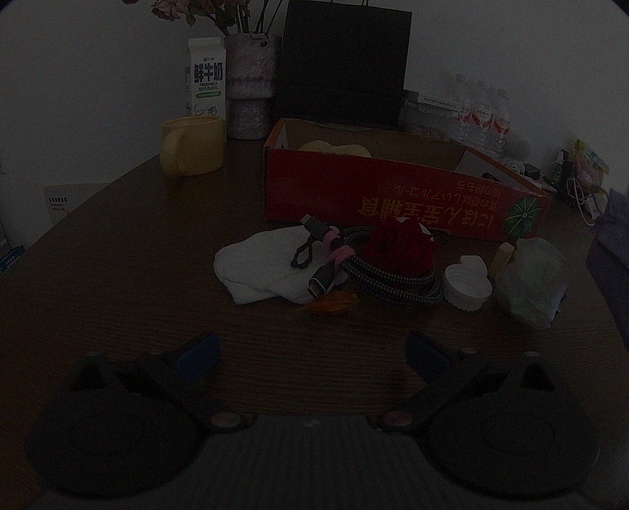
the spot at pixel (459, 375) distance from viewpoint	7.6cm
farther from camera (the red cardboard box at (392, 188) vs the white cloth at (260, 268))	the red cardboard box
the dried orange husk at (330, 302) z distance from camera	17.9cm
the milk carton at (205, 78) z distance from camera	46.1cm
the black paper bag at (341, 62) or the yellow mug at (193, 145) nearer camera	the yellow mug
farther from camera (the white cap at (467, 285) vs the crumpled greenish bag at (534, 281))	the white cap
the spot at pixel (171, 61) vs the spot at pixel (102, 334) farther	the spot at pixel (171, 61)
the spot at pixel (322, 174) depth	24.5cm
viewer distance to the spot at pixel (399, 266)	19.4cm
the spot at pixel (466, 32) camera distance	47.9cm
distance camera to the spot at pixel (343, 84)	51.1cm
